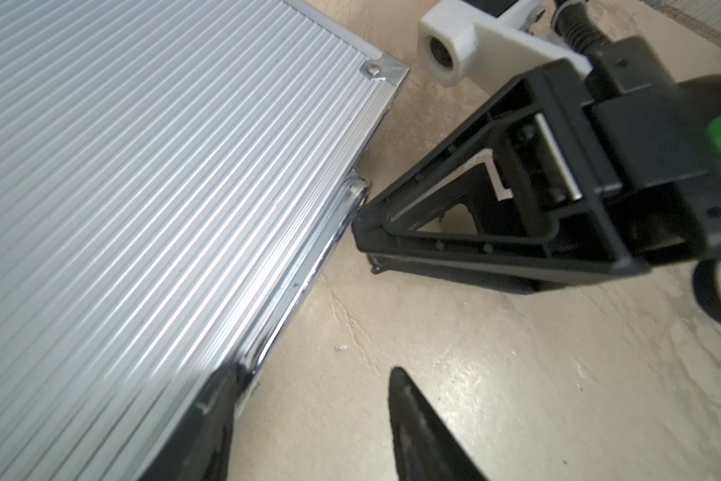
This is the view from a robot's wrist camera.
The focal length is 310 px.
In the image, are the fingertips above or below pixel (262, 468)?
above
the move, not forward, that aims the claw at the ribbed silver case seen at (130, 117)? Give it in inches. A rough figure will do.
left: 3 in; up: 2 in
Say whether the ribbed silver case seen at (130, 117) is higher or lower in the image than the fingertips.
higher
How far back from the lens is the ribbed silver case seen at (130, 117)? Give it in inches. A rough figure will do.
5 in
